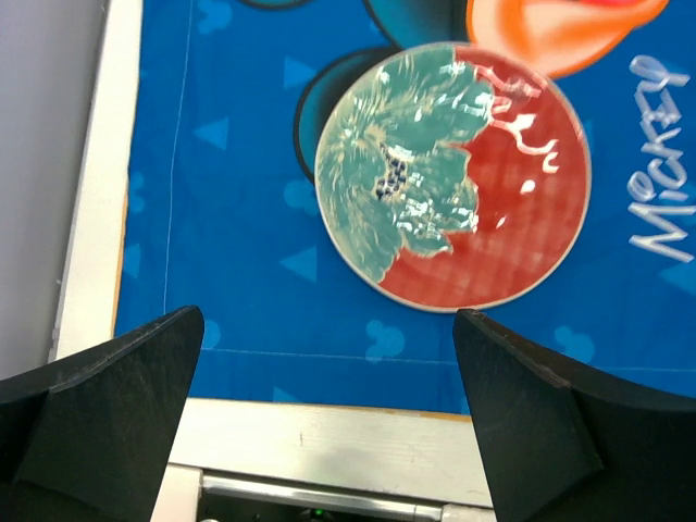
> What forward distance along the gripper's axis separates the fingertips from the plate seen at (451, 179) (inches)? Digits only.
7.8
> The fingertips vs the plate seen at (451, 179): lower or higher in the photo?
lower
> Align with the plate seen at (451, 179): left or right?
right
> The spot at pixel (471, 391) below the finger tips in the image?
yes
